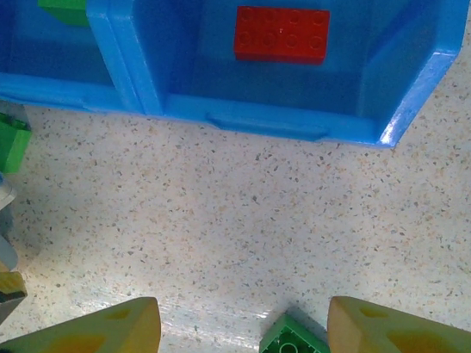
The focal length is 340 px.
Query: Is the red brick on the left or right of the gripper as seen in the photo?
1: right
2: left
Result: 1
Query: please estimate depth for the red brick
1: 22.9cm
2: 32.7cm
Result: 1
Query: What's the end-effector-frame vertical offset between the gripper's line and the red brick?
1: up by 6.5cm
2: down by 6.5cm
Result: 1
